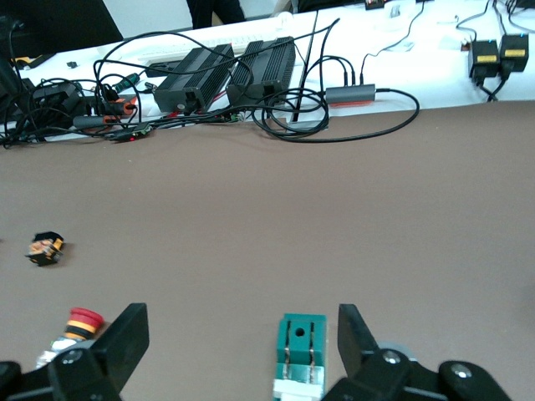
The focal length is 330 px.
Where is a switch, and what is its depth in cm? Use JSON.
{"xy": [301, 352], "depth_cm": 28.3}
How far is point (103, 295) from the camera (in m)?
0.42
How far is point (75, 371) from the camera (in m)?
0.10
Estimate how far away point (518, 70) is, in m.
0.61
